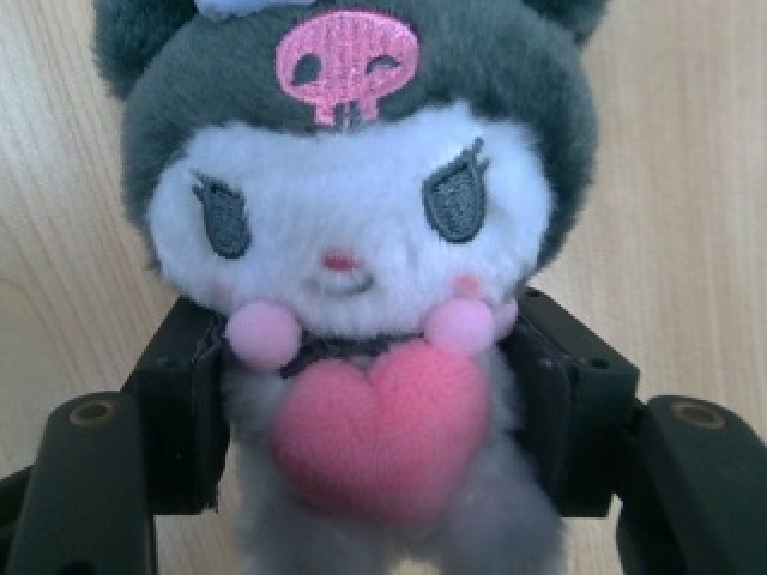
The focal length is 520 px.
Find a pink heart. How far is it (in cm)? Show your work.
Pixel: (382, 432)
Opposite edges: (293, 392), (468, 459)
Span in pixels = √((468 - 293)² + (459 - 392)²) = 187 px
Actual span ≈ 2.5 cm
Depth = focal length · actual span / span in pixels = 520 · 2.5 / 187 = 7.0 cm
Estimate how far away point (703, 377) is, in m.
0.144
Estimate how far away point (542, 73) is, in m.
0.068
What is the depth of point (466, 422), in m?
0.071
